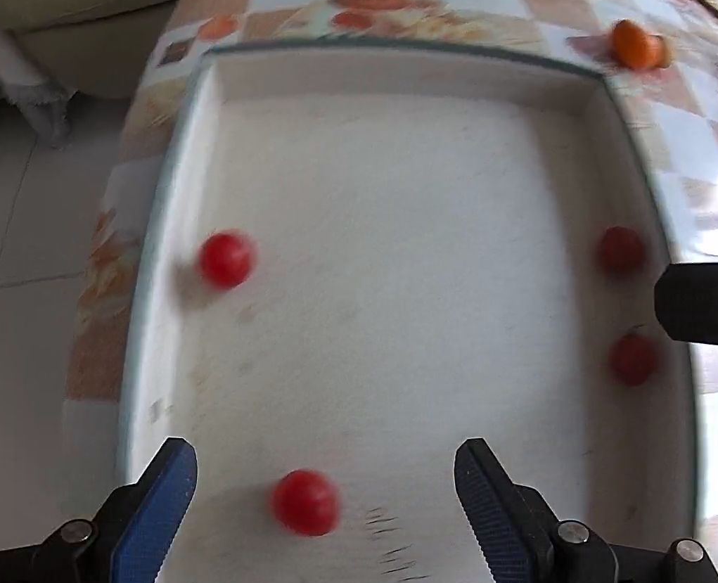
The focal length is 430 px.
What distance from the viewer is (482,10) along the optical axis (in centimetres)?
25.0

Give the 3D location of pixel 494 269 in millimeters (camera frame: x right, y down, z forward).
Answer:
(57, -10, 177)

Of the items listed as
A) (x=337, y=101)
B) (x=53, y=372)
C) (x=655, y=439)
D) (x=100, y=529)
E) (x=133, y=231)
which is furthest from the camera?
(x=53, y=372)

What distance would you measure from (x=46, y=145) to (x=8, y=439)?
0.798 metres

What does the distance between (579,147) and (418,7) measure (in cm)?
14.4

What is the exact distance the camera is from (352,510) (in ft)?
0.469

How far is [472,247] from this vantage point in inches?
7.10

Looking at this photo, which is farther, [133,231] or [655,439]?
[133,231]

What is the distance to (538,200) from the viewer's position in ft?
0.624

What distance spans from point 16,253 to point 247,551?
107.4cm

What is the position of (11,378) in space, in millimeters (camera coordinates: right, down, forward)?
(-766, 177, 720)

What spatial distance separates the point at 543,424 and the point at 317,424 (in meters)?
0.088

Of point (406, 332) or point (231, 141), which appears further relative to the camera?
point (231, 141)

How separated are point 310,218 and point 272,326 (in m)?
0.050

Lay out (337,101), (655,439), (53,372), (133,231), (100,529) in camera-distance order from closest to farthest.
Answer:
(100,529), (655,439), (133,231), (337,101), (53,372)

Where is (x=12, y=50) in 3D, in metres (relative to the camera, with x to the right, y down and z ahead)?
(-0.760, -0.579, 0.632)

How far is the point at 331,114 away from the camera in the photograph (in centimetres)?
20.8

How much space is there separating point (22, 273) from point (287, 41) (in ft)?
3.227

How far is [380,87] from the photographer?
21.3 centimetres

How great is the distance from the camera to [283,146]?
201mm

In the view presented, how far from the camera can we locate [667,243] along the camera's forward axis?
6.15 inches

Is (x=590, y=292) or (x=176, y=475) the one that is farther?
(x=590, y=292)

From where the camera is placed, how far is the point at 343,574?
134 millimetres
